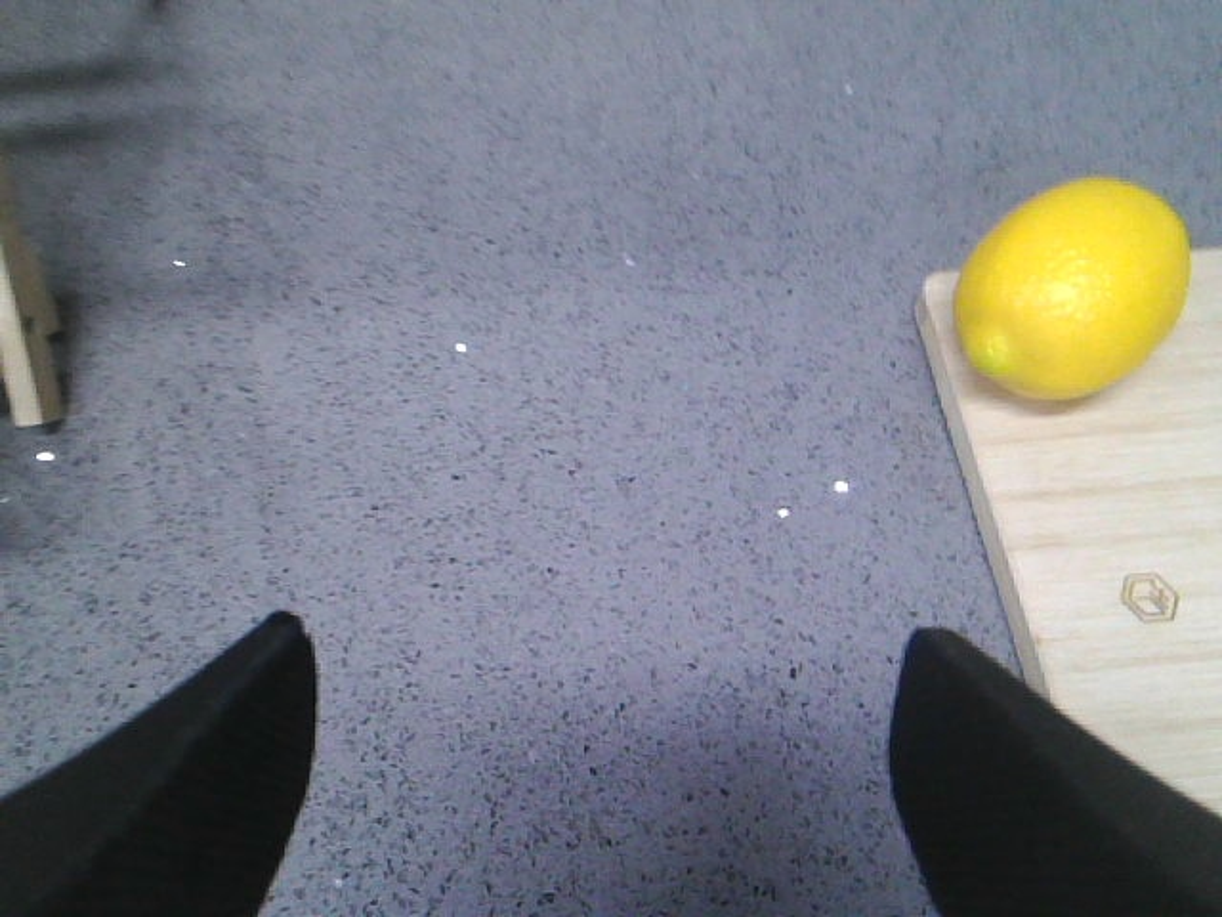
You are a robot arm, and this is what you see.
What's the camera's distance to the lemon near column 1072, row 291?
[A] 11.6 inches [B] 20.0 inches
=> A
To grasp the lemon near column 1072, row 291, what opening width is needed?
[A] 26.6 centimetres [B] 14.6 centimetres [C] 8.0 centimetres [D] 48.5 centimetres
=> C
